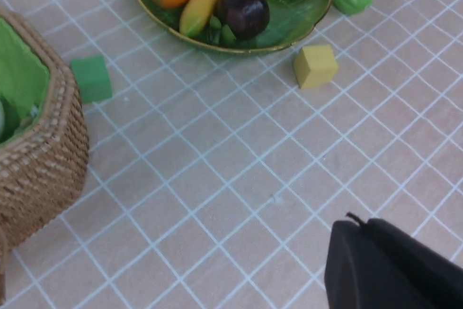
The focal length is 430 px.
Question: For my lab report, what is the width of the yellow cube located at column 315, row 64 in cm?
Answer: 5 centimetres

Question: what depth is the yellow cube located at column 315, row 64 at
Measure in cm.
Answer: 49 centimetres

